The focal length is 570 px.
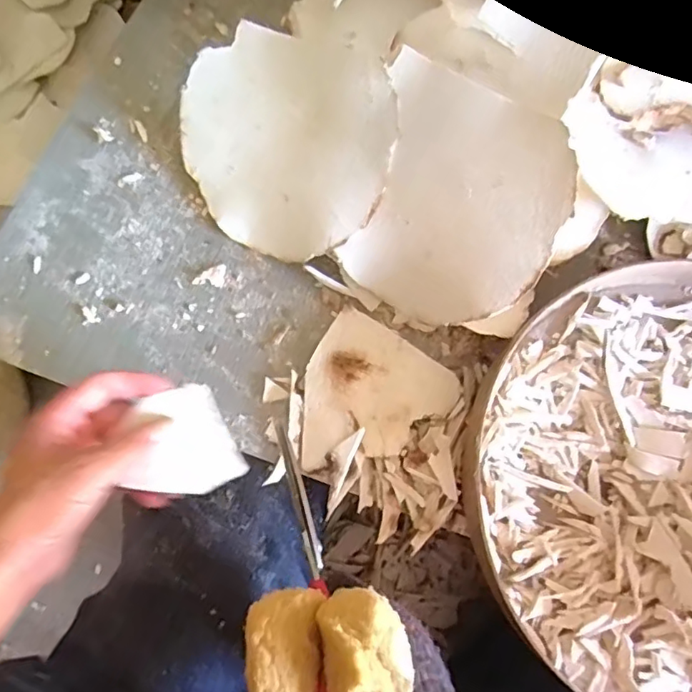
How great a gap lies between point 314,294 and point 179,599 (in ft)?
0.783

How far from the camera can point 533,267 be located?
0.364 meters

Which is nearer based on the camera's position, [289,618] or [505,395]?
[289,618]

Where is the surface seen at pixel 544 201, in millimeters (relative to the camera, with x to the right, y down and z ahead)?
(124, -91, 358)

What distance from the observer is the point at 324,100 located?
417 mm

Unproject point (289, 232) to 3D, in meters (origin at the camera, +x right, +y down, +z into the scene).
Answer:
(-0.043, -0.086, 0.435)

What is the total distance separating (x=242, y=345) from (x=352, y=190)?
0.142 m

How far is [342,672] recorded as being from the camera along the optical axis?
0.263m

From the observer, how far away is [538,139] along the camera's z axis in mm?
359

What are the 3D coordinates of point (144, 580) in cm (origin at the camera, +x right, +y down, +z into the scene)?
(-14.1, 16.4, 39.9)

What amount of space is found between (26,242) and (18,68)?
0.464 meters

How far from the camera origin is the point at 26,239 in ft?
1.506

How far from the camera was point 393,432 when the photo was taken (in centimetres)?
40.4

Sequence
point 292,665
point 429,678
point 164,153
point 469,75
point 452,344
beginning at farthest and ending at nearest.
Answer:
1. point 164,153
2. point 452,344
3. point 469,75
4. point 429,678
5. point 292,665

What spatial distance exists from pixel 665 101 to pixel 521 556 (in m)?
0.318

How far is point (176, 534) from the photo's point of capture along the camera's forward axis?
1.365 ft

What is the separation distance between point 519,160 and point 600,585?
27.4cm

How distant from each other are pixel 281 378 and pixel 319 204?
13.2 cm

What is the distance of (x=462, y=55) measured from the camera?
388 mm

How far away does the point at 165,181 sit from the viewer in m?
0.476

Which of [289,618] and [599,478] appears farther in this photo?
[599,478]

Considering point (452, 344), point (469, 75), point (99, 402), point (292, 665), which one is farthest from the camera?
point (452, 344)

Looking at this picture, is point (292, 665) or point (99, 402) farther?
point (99, 402)
